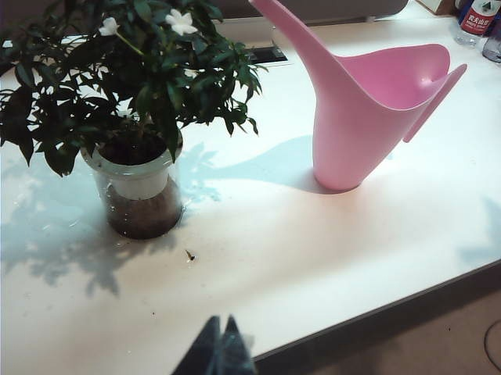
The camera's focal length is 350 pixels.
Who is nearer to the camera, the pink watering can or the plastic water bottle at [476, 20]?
The pink watering can.
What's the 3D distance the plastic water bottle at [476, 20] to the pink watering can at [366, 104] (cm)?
Approx. 77.6 cm.
